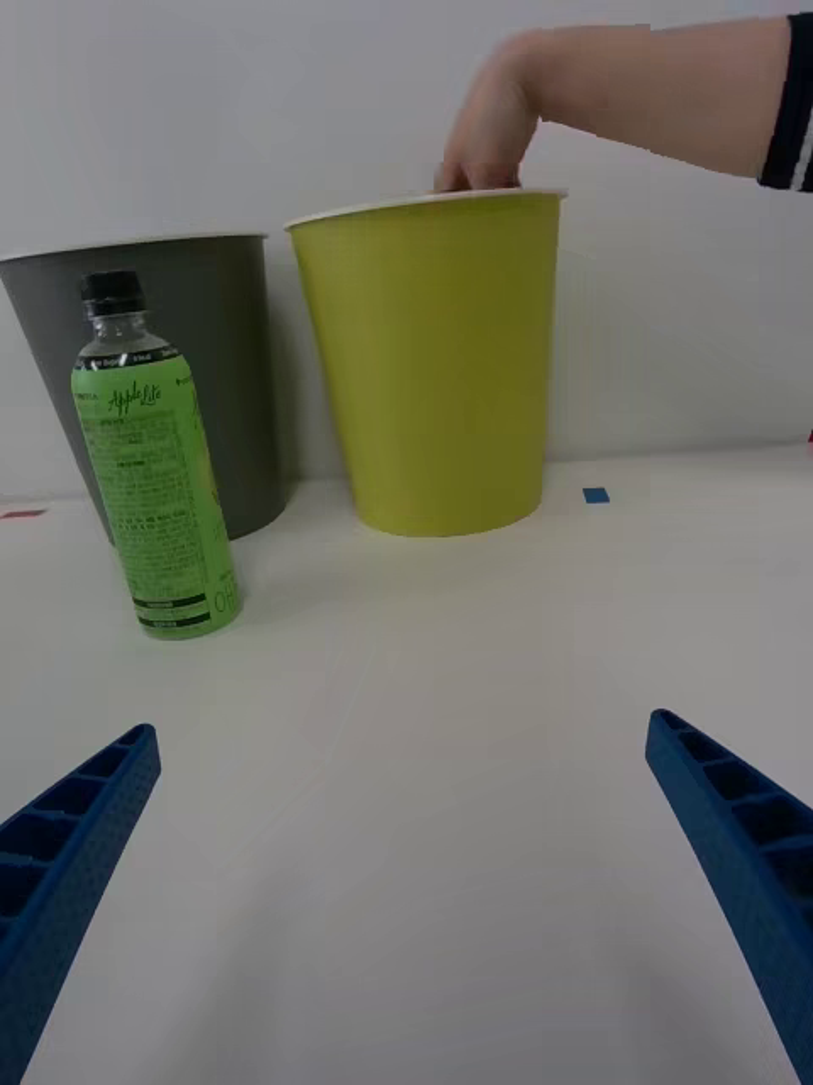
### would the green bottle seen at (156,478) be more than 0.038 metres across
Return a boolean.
true

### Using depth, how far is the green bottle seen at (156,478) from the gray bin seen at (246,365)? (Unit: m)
0.186

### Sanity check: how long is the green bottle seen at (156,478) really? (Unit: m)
0.205

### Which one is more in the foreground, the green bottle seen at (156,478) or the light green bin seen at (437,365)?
green bottle

